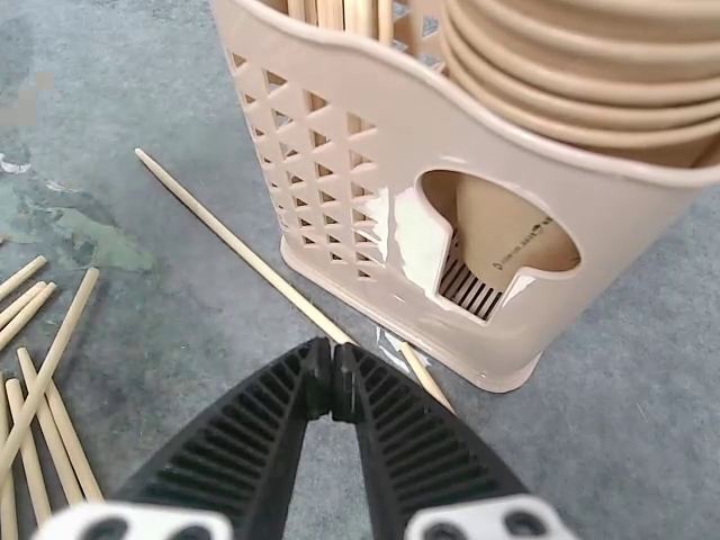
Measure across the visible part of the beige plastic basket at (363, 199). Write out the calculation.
Actual size ~ 13.2 cm
Opposite edges: (227, 55), (609, 283)
Size in the image = sqrt((609 - 227)**2 + (283 - 55)**2) = 445 px
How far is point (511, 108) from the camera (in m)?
0.11
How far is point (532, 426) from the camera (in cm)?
23.2
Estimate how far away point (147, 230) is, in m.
0.28
